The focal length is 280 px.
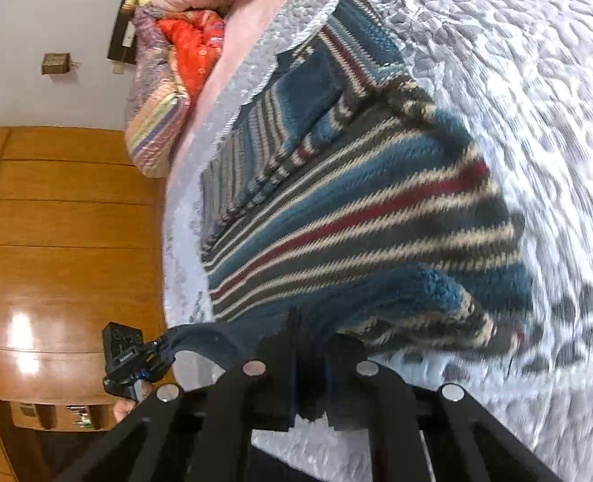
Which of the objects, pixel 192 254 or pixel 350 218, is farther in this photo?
pixel 192 254

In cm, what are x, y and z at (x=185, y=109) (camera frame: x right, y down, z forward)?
(-34.8, -40.6, 74.3)

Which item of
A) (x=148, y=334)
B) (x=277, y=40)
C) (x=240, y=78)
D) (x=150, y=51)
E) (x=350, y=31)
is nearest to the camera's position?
(x=350, y=31)

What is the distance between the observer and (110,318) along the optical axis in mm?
1624

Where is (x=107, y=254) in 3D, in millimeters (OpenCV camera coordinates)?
(-1452, 90, 1774)

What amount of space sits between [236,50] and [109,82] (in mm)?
1780

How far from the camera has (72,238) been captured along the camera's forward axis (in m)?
1.618

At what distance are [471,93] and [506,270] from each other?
13.8 cm

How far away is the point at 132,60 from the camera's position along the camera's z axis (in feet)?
4.554

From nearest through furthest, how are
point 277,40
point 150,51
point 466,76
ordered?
point 466,76 < point 277,40 < point 150,51

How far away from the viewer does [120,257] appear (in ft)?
6.001

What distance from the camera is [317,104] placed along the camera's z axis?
27.2cm

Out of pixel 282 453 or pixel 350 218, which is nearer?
pixel 350 218

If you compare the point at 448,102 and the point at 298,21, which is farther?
the point at 298,21

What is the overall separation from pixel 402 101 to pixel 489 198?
0.347 ft

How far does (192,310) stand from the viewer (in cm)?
69.2

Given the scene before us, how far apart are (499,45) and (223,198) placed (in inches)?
17.60

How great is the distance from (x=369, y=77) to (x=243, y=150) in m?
0.250

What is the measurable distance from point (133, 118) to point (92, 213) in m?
1.473

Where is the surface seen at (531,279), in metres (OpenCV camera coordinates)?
(0.151, 0.024, 0.131)

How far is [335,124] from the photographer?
25.4 centimetres

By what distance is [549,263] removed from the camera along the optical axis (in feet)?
0.396

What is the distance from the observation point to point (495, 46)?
13.6 cm
